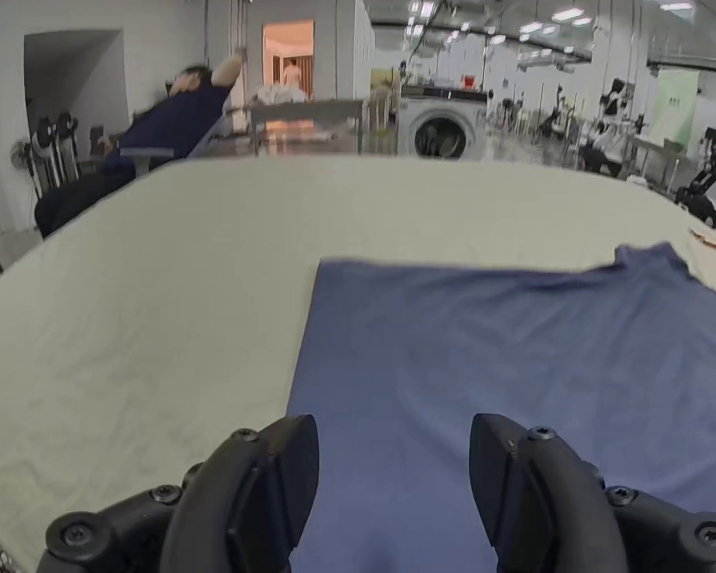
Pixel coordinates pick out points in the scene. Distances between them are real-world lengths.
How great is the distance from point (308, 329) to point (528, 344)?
233 millimetres

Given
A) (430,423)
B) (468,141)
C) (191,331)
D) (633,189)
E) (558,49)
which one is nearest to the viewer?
(430,423)

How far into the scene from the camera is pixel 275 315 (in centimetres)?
35.0

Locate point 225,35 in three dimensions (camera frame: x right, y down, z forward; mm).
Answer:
(-2767, -4868, 4654)

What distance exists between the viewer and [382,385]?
0.890 ft

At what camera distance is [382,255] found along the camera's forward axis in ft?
1.487

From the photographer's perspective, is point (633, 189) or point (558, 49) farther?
point (558, 49)

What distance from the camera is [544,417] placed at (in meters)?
0.227

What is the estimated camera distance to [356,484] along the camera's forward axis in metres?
0.198

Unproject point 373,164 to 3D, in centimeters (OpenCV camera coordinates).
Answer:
(4.3, -36.8, 91.3)

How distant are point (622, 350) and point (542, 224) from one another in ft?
1.136

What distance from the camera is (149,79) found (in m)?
3.973

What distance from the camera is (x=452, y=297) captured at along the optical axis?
1.201 ft

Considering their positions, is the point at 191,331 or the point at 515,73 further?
the point at 515,73

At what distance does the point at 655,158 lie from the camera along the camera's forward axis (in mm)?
3668

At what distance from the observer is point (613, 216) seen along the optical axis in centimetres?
60.6

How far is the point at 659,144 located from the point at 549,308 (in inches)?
217.74

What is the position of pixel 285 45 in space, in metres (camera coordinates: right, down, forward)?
(-1.702, -5.137, 5.472)

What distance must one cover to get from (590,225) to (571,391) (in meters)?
0.483

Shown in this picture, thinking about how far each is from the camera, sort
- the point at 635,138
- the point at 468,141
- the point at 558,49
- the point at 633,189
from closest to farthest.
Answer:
the point at 633,189 < the point at 468,141 < the point at 635,138 < the point at 558,49

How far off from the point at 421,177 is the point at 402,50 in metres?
7.525

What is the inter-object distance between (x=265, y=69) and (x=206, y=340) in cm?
753.1

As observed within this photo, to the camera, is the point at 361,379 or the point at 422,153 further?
the point at 422,153
